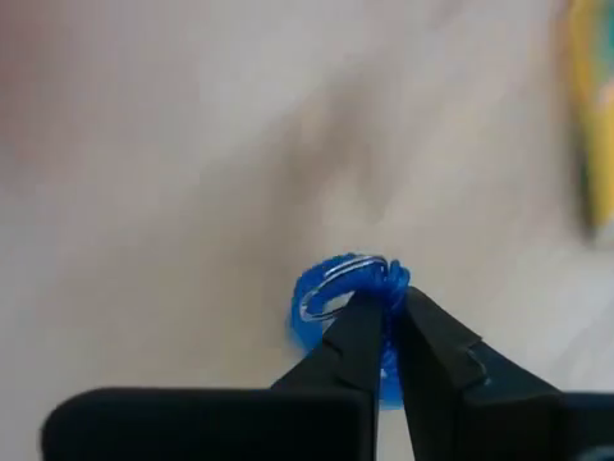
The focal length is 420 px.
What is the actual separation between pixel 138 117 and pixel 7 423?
3.68 inches

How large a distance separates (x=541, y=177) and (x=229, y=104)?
119 millimetres

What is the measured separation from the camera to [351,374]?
6.1 cm

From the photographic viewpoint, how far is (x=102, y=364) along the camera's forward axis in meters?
0.126

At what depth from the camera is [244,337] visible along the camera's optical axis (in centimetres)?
13.4

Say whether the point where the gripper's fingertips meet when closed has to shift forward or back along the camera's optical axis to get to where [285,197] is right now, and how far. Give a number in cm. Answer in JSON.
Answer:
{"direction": "forward", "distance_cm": 2.8}

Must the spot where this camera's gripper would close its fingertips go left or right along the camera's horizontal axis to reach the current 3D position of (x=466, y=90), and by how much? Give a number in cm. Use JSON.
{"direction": "right", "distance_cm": 3.8}

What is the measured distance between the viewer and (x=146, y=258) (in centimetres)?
12.8

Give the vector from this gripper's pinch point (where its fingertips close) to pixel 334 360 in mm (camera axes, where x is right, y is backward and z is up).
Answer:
(-16, 42, -1)

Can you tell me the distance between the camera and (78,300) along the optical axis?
0.125m

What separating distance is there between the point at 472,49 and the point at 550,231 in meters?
0.076

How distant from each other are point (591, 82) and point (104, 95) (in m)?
0.173

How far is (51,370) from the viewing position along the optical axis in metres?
0.124

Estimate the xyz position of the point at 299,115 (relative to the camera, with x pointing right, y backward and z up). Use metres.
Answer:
(-0.002, -0.137, 0.037)

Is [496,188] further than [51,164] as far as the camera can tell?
Yes

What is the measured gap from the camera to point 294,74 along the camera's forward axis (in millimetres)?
136

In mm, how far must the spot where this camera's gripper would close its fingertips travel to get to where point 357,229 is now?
38

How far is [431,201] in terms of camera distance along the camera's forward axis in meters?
0.145

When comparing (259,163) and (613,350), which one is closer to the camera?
(259,163)

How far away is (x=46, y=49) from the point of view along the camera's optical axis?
12.4 cm

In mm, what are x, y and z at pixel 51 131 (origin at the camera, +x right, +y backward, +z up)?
(-72, -124, 28)

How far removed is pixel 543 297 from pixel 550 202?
38 millimetres

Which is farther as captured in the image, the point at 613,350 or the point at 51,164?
the point at 613,350

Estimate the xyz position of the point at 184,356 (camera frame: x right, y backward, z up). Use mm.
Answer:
(-37, -130, -39)

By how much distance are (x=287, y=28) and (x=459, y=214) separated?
0.087m
